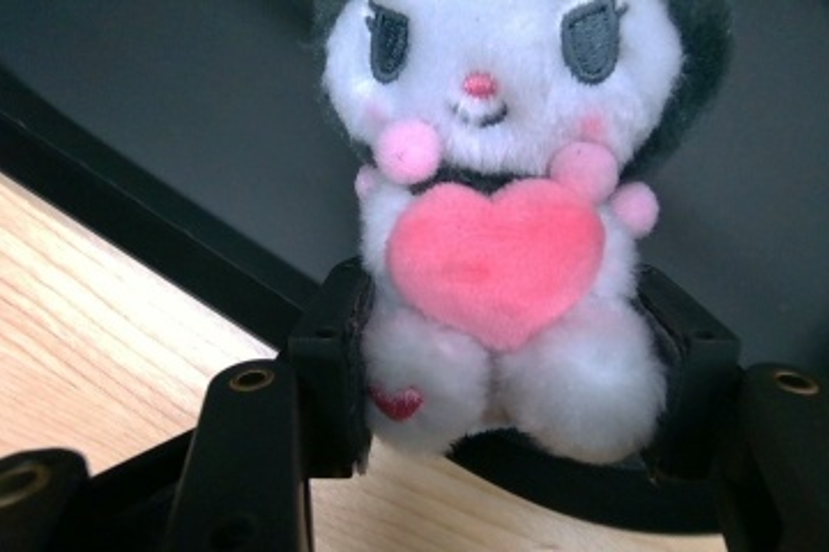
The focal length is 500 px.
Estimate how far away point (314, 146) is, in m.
0.126
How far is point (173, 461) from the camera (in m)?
0.068
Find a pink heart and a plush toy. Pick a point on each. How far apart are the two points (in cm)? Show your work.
Pink heart: pixel (493, 258), depth ≈ 6.2 cm
Plush toy: pixel (503, 97), depth ≈ 6.2 cm
Gap in the image plane ≈ 2.0 cm
Depth gap = 6.2 − 6.2 = 0.0 cm
Distance = √(gap in the image plane² + depth gap²) = √(2.0² + 0.0²) = 2.0 cm
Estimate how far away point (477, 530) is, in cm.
13.2
